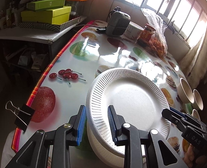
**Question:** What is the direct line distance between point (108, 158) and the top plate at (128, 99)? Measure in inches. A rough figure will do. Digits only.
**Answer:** 4

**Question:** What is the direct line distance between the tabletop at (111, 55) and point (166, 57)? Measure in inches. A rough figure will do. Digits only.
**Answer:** 21

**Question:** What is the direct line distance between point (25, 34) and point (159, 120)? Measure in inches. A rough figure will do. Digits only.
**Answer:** 23

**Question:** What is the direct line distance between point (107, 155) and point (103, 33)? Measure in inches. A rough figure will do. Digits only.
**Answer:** 18

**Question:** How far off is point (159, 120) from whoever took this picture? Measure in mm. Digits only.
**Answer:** 151

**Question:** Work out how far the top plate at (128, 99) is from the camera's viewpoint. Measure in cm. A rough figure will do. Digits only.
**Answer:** 16

